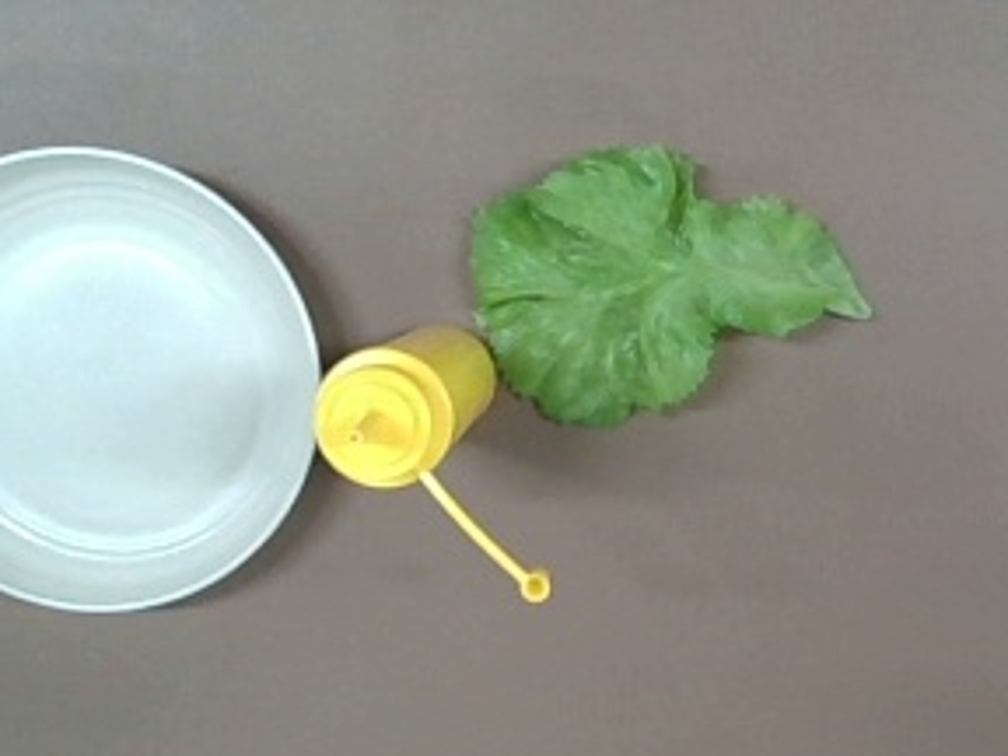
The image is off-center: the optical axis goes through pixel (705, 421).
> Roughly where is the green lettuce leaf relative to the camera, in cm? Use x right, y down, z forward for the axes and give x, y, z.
[-3.9, -6.3, 58.2]
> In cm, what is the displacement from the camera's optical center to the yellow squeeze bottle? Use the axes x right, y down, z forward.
[-10.2, -0.7, 44.9]
